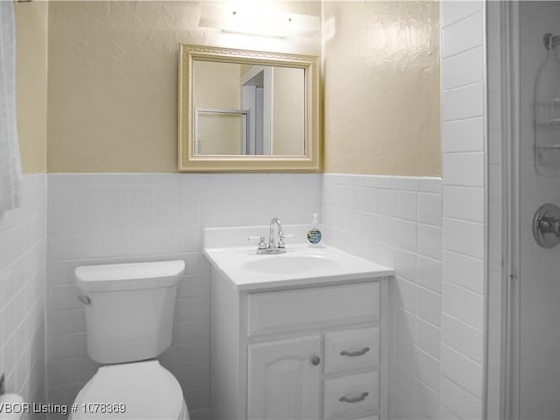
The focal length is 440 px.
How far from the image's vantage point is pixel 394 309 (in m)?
1.72

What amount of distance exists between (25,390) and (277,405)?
35.7 inches

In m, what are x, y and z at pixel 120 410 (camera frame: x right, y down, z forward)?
(-0.52, 0.65, 1.43)

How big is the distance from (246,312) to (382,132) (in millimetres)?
900

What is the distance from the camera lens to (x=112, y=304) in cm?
183

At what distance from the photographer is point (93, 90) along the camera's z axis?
203 centimetres

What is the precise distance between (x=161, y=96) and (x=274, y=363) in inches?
52.5

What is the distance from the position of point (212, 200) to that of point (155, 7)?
954 mm

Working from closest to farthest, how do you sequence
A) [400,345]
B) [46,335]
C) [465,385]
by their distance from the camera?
[465,385], [400,345], [46,335]

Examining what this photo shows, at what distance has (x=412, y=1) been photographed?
159 cm

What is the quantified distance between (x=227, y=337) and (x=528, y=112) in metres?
1.31

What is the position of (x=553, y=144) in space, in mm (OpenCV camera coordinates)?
(673, -162, 1070)

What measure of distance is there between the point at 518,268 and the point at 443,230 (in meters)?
0.29

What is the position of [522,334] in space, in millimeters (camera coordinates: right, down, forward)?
(662, 342, 1190)

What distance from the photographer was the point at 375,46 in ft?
5.99

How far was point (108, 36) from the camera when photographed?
6.70ft

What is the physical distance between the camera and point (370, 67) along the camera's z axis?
1.86m

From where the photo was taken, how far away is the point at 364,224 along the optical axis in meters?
1.93

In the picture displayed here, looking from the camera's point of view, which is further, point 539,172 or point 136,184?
point 136,184

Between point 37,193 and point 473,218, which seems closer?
point 473,218

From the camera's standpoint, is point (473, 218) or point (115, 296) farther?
point (115, 296)

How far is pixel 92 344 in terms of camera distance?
73.4 inches

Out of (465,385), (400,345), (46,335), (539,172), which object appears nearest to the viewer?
(539,172)
